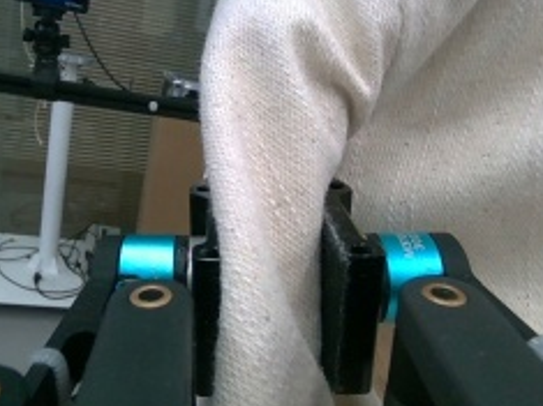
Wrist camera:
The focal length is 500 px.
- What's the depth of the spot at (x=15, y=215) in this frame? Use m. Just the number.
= 2.40
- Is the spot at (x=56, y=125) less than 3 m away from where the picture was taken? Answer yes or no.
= Yes
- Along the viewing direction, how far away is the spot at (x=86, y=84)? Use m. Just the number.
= 0.96
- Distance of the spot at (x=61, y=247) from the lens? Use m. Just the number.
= 2.23
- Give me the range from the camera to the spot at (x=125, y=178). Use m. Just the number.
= 2.44
